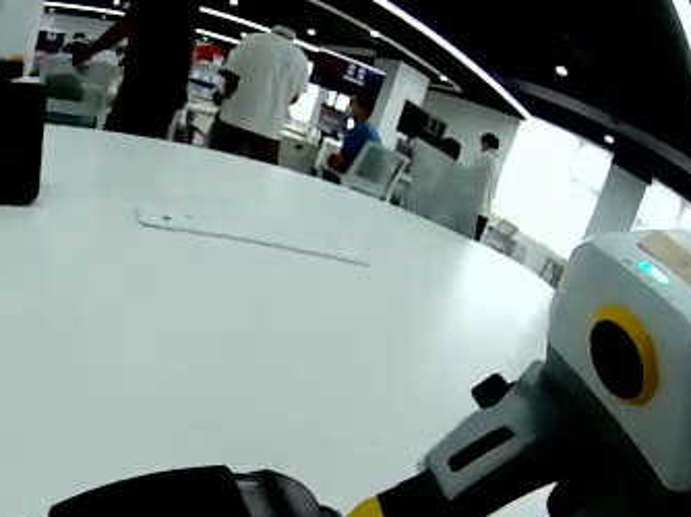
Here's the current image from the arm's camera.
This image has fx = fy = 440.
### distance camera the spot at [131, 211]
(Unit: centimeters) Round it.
It's 42 centimeters away.

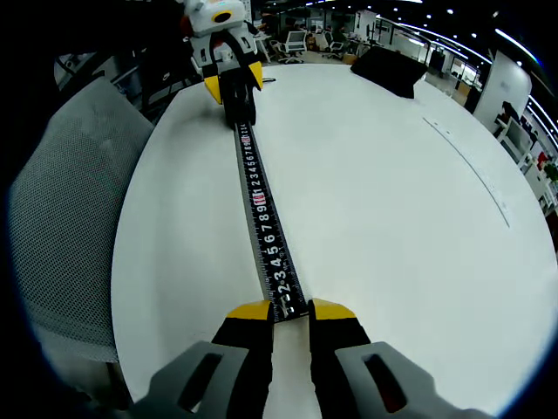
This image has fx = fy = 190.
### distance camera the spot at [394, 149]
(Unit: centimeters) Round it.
It's 22 centimeters away.

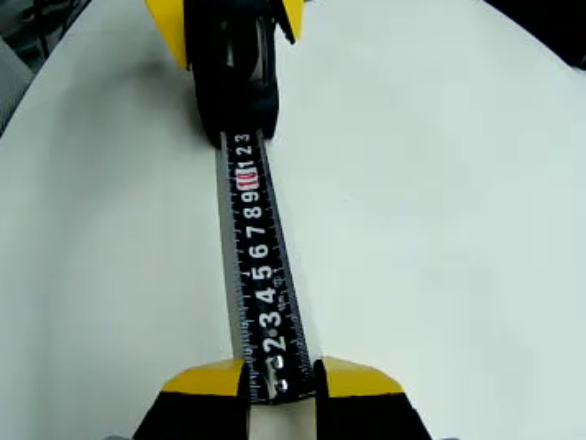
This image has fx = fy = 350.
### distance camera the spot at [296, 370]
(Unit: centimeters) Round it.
It's 12 centimeters away.

